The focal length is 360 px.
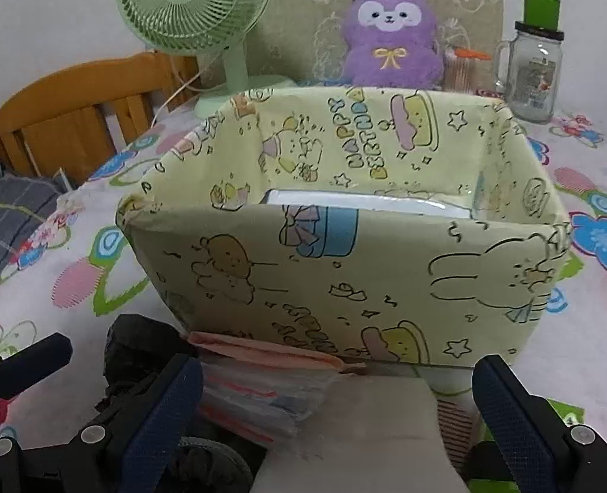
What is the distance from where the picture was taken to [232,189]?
24.6cm

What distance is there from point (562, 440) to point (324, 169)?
0.798 feet

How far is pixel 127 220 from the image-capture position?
0.146m

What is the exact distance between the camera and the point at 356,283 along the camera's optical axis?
140mm

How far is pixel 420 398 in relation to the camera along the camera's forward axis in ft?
0.474

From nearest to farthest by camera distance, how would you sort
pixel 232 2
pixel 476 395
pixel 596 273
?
1. pixel 476 395
2. pixel 596 273
3. pixel 232 2

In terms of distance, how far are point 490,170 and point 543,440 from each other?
18.4 cm

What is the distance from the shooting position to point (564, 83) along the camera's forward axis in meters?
0.463

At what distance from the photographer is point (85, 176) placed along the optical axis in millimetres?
873

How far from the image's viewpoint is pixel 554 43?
33.4cm

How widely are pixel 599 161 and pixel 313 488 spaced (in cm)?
45.9

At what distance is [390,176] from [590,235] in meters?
0.180

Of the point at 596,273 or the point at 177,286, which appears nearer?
the point at 177,286

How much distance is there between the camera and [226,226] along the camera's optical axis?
135 millimetres

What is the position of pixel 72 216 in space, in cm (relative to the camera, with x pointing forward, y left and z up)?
(34.2, 25.7, 3.5)

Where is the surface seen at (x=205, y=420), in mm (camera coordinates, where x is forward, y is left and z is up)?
(134, 42, -71)

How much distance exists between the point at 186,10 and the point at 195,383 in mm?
435

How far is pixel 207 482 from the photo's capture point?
0.106 metres

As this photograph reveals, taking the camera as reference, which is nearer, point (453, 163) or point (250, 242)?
point (250, 242)

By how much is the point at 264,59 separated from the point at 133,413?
2.139 ft

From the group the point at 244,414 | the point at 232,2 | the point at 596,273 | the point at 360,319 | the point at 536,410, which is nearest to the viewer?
the point at 536,410

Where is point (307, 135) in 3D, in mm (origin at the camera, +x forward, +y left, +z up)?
(261, -2, 82)
